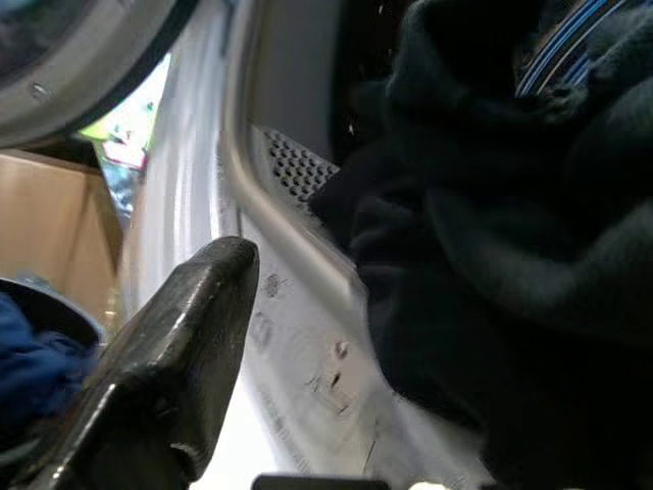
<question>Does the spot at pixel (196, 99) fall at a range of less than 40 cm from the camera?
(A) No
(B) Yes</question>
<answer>(B) Yes</answer>
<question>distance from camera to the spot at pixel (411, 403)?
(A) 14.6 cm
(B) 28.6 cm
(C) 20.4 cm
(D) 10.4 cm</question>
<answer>(D) 10.4 cm</answer>
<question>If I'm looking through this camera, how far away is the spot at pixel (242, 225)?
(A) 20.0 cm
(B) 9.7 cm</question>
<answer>(A) 20.0 cm</answer>
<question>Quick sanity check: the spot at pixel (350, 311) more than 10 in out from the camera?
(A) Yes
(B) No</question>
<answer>(B) No</answer>
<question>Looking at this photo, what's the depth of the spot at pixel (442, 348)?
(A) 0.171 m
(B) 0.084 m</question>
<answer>(B) 0.084 m</answer>
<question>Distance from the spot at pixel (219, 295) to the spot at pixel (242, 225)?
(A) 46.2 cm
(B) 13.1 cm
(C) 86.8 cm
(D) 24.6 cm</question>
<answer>(B) 13.1 cm</answer>
